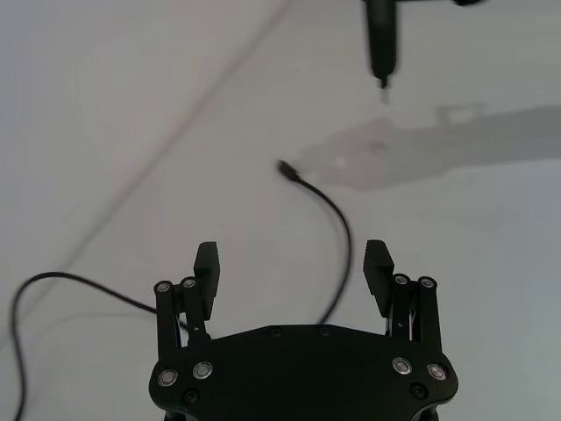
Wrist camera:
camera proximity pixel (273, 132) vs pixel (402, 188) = Pixel (402, 188).
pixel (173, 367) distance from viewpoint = 0.106 metres.
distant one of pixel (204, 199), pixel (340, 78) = Pixel (340, 78).
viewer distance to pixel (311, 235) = 0.341 metres.
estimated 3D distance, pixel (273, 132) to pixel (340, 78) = 0.138 metres.
